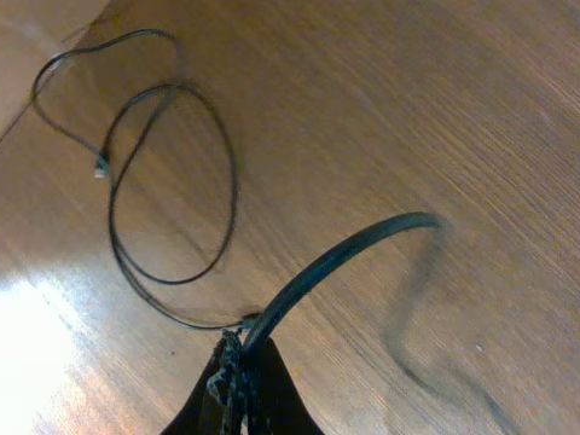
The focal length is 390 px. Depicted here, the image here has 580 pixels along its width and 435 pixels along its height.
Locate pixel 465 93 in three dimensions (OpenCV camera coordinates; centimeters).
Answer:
(15.1, -10.7, 35.2)

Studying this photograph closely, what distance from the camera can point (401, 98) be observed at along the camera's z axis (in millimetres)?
358

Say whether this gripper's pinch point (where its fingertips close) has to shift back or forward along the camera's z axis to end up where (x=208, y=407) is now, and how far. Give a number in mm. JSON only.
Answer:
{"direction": "back", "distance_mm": 33}

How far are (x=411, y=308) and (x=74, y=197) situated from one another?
35.4cm

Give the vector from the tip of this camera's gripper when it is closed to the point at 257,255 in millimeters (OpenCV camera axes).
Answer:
(-22, 2, 279)

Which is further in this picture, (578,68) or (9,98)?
(9,98)

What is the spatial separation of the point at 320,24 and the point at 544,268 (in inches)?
11.35

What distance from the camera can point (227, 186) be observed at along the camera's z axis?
37.7 centimetres

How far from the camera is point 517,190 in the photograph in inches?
13.68

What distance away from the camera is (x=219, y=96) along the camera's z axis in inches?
14.87

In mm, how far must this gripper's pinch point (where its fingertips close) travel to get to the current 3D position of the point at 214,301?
296

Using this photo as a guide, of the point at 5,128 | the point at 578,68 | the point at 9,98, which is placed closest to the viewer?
the point at 578,68

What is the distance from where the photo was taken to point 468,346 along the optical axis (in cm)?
35.2

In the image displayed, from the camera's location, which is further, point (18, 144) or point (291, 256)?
point (18, 144)

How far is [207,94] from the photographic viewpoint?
1.244ft

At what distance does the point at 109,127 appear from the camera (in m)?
0.392

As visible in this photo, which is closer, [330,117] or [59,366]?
[330,117]

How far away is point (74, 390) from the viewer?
0.399 meters

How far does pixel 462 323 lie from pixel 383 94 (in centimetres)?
21.2

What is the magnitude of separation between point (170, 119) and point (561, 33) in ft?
1.145

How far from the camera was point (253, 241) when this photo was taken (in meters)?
0.375

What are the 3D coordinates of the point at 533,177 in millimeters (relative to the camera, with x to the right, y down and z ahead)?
(203, -34, 346)

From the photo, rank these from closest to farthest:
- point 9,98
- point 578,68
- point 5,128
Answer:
point 578,68
point 9,98
point 5,128

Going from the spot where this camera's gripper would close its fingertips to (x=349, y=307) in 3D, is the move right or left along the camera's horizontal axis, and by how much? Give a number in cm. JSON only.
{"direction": "right", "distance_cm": 6.3}

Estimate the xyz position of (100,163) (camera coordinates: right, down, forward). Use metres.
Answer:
(-0.197, -0.056, 0.392)

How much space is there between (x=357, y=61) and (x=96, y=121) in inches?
10.57

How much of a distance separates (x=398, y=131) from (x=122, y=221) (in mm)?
282
